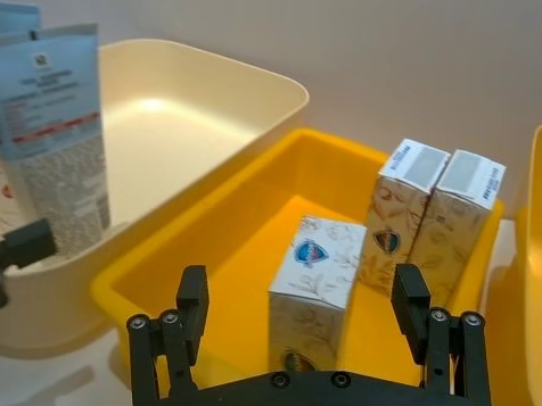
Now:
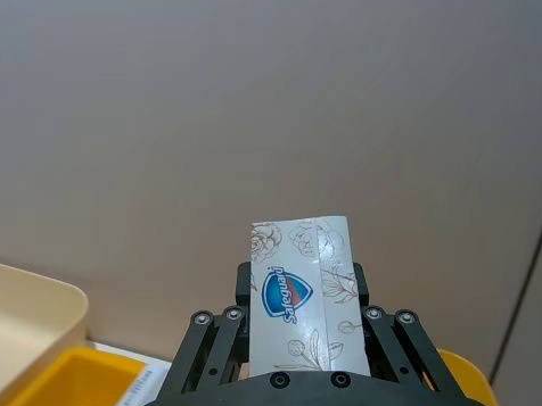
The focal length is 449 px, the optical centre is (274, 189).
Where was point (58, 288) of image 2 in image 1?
[272, 79]
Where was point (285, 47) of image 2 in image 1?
out of view
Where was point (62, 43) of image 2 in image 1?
out of view
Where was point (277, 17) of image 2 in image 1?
out of view
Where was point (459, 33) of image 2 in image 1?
out of view
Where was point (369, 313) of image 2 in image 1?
on the gripper
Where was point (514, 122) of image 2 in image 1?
out of view
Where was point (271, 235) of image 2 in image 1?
moved
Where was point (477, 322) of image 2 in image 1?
out of view
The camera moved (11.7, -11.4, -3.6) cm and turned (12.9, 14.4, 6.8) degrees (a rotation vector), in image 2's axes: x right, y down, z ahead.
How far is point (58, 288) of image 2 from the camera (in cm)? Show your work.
In image 1: (272, 79)
Lens distortion: small
Without the rotation = (272, 79) rotated by (-12.9, -14.4, -6.8) degrees = (151, 188)
Parallax in y = 188 − 288 = -100 px
Pixels from centre = 188 − 189 = -1 px
Depth = (focal length × move down − pixels from centre × move ahead) ÷ parallax = (449 × (-11.4) − (-1) × (-3.6)) ÷ (-100) = (-5118.6 − 3.6) ÷ (-100) = -5122.2 ÷ (-100) = 51.2 cm
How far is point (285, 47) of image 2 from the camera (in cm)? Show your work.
In image 1: out of view, so can't triangulate
Estimated depth ≈ 38.0 cm
